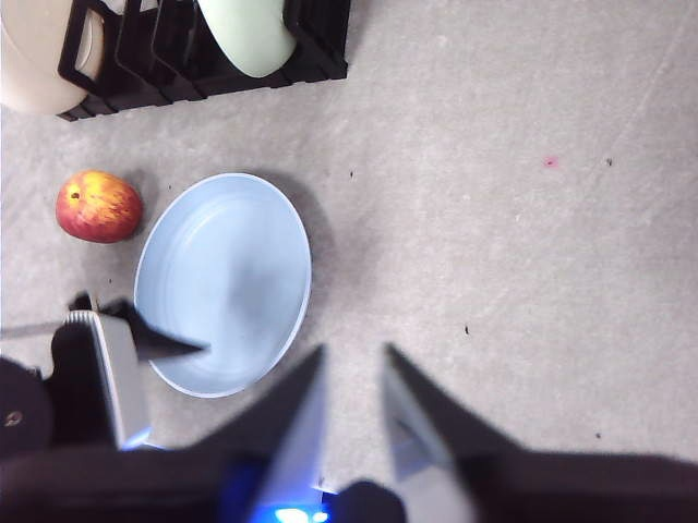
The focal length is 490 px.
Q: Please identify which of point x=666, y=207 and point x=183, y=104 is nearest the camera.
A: Point x=666, y=207.
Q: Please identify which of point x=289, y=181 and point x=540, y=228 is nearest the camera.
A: Point x=540, y=228.
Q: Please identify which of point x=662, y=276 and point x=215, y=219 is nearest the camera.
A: Point x=662, y=276.
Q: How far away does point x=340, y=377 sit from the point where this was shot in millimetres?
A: ~393 mm.
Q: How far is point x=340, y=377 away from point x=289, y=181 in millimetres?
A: ~184 mm.
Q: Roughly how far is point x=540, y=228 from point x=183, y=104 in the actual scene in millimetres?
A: ~397 mm.
